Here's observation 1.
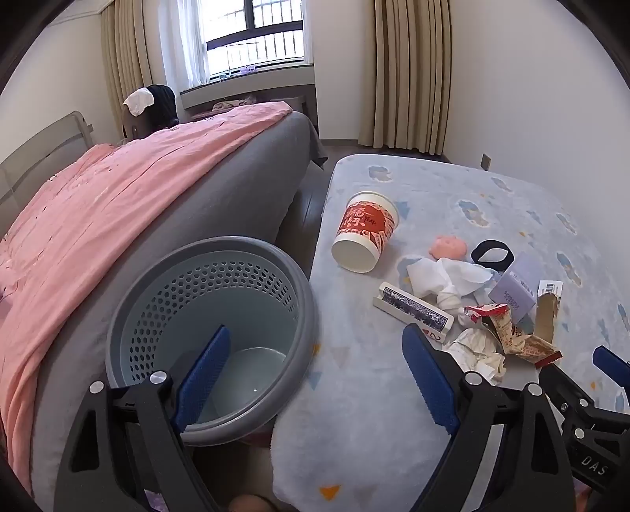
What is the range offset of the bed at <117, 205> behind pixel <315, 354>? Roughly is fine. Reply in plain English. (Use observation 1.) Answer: Compared with pixel <315, 354>, the bed at <117, 205> is farther from the lens by 12 centimetres.
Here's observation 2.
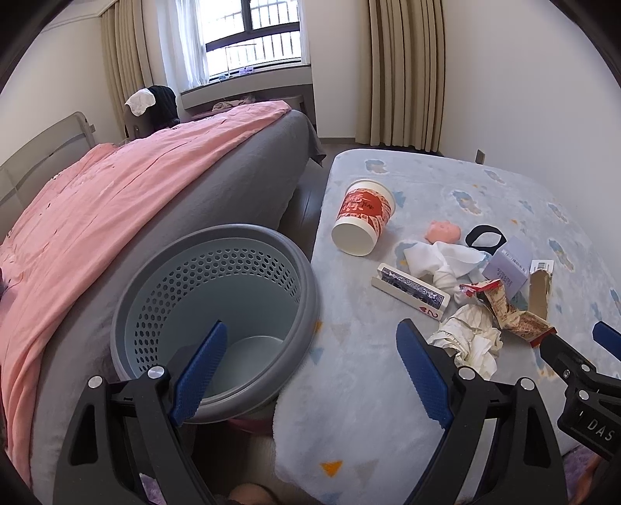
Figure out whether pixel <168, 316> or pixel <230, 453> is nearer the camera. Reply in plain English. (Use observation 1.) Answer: Of pixel <230, 453> and pixel <168, 316>, the one in front from the camera's view is pixel <168, 316>.
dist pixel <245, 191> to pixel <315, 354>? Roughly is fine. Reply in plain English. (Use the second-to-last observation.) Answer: In the real scene, pixel <245, 191> and pixel <315, 354> are separated by 45 centimetres, point to point.
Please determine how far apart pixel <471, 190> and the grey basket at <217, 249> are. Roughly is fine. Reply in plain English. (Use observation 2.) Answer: A string stretched from pixel <471, 190> to the grey basket at <217, 249> would measure 51 centimetres.
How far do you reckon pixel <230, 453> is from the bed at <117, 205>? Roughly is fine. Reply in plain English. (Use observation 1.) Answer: Between pixel <230, 453> and the bed at <117, 205>, the distance is 64 centimetres.
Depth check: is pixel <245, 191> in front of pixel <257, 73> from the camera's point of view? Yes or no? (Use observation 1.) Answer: Yes
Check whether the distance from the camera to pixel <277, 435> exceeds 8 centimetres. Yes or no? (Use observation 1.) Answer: Yes
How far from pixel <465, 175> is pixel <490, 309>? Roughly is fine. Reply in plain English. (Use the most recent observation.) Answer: Between pixel <490, 309> and pixel <465, 175>, the distance is 44 centimetres.
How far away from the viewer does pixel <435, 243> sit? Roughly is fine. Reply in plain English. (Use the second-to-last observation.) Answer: Pixel <435, 243> has a depth from the camera of 29 centimetres.
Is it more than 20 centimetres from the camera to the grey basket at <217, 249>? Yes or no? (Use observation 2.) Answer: Yes
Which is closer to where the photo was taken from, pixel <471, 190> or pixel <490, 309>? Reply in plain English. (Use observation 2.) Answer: Pixel <471, 190> and pixel <490, 309> differ in depth, and the closer of them is pixel <490, 309>.
